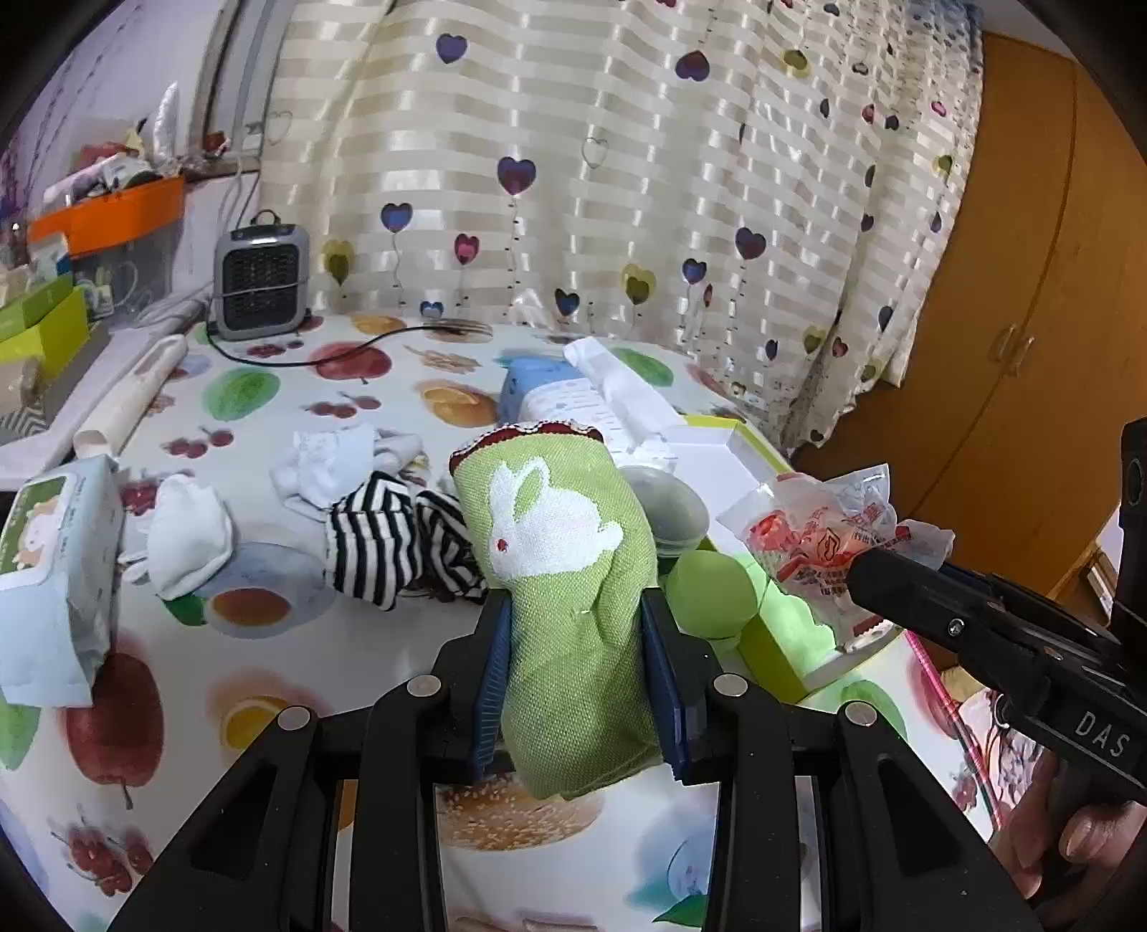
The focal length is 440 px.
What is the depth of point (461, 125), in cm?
45.6
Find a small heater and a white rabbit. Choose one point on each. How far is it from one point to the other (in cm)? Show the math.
Small heater: pixel (259, 279), depth: about 35.8 cm
White rabbit: pixel (552, 532), depth: about 12.1 cm
Offset across the image: about 41.8 cm
Depth offset = 35.8 - 12.1 = 23.7 cm
Total distance = sqrt(offset across the image^2 + depth offset^2) = sqrt(41.8^2 + 23.7^2) = 48.1 cm
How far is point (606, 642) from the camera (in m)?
0.107
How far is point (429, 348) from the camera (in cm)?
47.1
